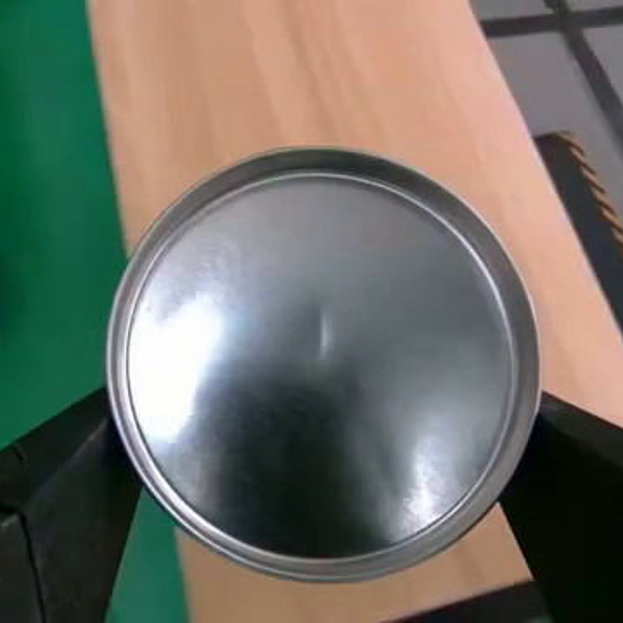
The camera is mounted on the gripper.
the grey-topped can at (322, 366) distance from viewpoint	7.8 cm
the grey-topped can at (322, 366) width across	6.1 cm
